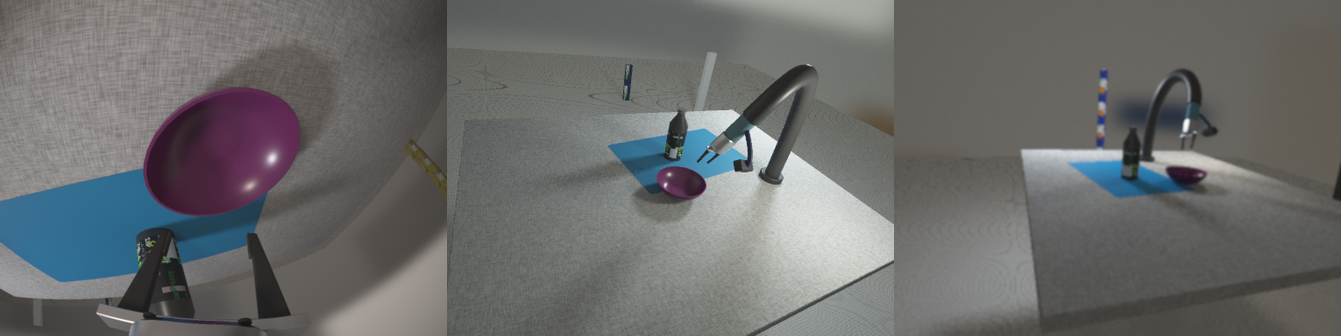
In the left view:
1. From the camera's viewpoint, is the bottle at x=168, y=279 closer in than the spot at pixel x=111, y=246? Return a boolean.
True
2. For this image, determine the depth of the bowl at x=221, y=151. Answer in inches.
It's 9.7 inches away.
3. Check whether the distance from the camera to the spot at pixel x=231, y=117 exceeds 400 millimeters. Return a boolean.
False
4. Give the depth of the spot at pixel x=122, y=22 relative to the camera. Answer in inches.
Depth: 4.8 inches.
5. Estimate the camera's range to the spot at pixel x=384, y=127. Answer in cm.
35.0 centimeters from the camera.
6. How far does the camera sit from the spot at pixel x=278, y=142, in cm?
23.4 centimeters.
